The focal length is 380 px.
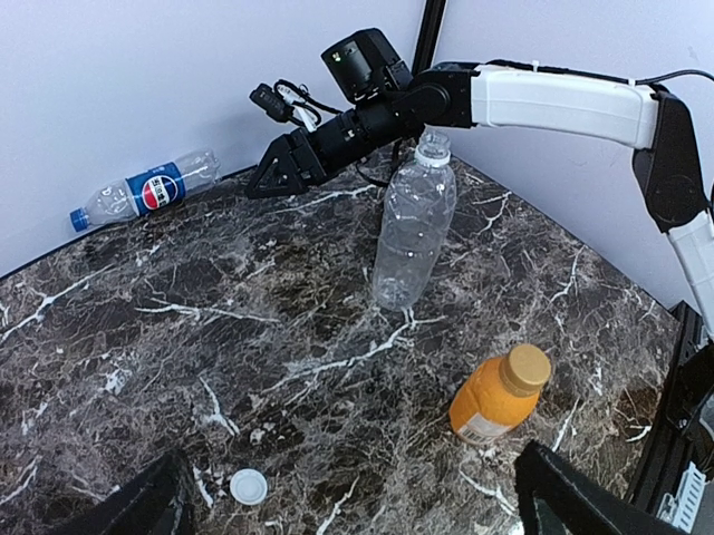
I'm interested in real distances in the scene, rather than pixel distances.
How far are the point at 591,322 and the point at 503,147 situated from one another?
42.3 centimetres

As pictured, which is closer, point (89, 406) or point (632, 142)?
point (632, 142)

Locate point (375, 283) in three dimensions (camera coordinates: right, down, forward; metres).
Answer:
(0.031, 0.016, 0.427)

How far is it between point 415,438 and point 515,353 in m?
0.132

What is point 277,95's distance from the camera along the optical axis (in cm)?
40.4

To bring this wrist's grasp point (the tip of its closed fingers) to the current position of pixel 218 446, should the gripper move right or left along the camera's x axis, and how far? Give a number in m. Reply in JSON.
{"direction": "left", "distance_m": 0.119}

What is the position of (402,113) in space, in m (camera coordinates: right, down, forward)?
(0.053, -0.153, 0.353)

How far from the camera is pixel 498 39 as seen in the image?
619 mm

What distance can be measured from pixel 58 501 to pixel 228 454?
17.7cm

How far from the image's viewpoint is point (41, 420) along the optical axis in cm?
27.9

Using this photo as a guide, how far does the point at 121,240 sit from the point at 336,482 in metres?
0.412

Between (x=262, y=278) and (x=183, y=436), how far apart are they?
8.27 inches

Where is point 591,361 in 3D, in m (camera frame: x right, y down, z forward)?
(0.318, 0.120, 0.420)

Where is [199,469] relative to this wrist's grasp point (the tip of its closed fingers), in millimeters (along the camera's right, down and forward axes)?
(-133, 122, 196)

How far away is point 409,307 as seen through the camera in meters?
0.442

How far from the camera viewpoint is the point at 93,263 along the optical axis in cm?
42.9

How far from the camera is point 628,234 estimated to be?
0.590 metres

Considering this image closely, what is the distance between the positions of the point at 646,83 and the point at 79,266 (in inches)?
27.11

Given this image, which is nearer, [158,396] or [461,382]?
[158,396]

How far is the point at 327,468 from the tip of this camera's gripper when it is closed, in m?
0.249

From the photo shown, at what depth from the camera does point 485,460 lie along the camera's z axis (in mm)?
325

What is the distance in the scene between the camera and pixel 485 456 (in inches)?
12.91

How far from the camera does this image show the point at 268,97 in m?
0.404

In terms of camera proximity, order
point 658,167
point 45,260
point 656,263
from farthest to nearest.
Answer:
point 656,263, point 45,260, point 658,167

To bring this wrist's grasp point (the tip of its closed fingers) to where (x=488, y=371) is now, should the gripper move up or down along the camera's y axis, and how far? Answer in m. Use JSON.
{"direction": "down", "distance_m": 0.031}

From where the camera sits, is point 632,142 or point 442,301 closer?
point 632,142

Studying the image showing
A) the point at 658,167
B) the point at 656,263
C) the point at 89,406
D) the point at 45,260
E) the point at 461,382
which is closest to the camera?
the point at 658,167
